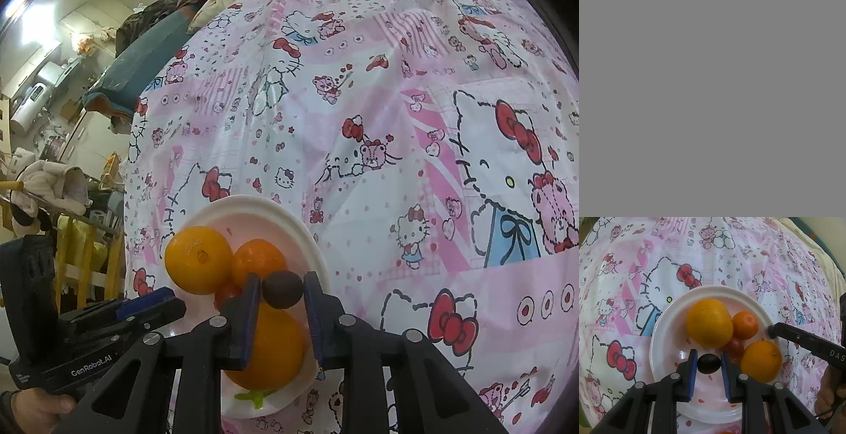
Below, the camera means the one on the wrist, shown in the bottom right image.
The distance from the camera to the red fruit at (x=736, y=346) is 16 cm.
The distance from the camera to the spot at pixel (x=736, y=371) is 9 cm.
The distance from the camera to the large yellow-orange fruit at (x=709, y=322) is 12 cm.
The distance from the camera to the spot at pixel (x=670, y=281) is 17 cm.
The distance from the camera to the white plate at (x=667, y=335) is 14 cm.
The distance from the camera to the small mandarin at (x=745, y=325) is 16 cm.
